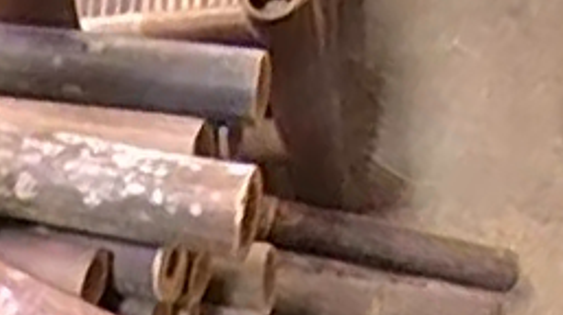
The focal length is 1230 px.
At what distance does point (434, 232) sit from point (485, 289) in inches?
4.30

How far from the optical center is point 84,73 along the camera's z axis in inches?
42.19

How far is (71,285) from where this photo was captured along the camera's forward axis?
3.309 ft

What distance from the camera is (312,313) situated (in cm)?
158.1

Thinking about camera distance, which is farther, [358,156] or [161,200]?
[358,156]

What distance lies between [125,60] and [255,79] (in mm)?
115

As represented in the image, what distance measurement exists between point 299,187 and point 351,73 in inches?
7.34

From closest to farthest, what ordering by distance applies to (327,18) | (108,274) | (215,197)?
(215,197) < (108,274) < (327,18)

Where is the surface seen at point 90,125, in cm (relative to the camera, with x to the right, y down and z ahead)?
(-16.3, -2.7, 105.2)

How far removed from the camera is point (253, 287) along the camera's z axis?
1.307m

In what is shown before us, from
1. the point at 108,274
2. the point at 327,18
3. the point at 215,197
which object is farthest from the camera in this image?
the point at 327,18

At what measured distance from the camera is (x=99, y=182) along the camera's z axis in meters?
0.975

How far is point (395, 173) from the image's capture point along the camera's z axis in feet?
5.966

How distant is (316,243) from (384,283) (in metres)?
0.110

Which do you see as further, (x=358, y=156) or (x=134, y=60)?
(x=358, y=156)

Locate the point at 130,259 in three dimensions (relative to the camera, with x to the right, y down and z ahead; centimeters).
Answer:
(-13.0, 8.7, 105.4)

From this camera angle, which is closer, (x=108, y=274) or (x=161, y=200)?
(x=161, y=200)

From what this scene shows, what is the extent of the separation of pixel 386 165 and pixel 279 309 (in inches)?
13.39

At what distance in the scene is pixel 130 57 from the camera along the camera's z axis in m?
1.069

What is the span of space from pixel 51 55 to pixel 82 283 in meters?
0.205

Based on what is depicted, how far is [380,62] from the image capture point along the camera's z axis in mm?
1937

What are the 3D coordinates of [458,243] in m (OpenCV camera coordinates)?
(0.254, 0.124, 1.759)

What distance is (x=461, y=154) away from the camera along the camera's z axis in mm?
1876
